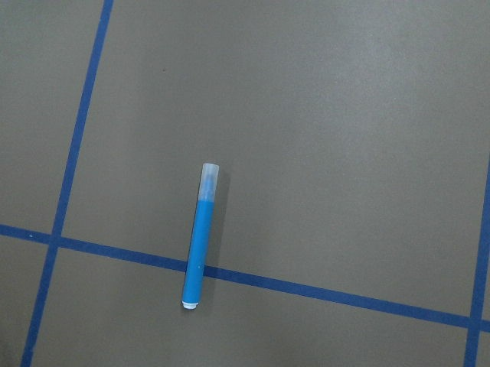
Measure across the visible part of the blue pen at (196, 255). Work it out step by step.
Physical size ≈ 13.3 cm
Edge pixels: (189, 308), (211, 163)
Apparent size = √((211 - 189)² + (308 - 163)²) = 147 px
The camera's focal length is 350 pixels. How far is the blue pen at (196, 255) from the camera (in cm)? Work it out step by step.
Depth = focal length · physical size / apparent size = 350 · 13.3 / 147 = 31.7 cm
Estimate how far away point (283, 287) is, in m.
0.33
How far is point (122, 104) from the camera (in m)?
0.36
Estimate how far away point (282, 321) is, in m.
0.32
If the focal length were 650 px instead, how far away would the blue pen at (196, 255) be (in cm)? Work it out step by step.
Depth = focal length · physical size / apparent size = 650 · 13.3 / 147 = 58.8 cm
